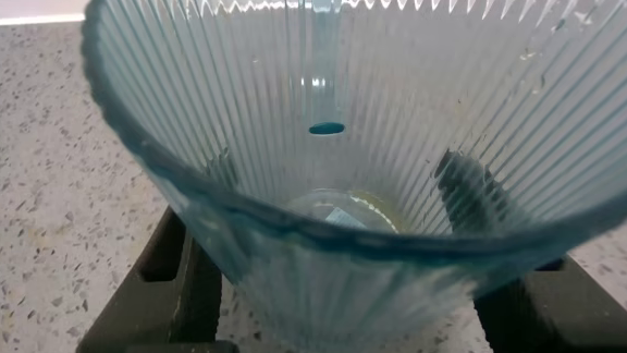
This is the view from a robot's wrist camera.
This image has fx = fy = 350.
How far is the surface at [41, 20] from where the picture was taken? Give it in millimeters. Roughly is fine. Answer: 234
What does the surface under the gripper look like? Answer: It is pale with many small grey and brown speckles.
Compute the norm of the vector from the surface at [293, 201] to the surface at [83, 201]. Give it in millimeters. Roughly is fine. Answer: 102
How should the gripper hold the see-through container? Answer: Hold it with a gentle, even grip from both sides, since it could crack or slip if squeezed too hard.
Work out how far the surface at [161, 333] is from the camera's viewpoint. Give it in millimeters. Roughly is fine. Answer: 64
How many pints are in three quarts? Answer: Six pints.
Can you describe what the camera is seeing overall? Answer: A clear, bluish ribbed container fills most of the view, with its open top towards the camera. Dark gripper fingers are on either side of it, and a pale speckled surface lies beneath.
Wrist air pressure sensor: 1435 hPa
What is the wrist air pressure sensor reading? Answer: The wrist air pressure sensor reads 1435 hPa.
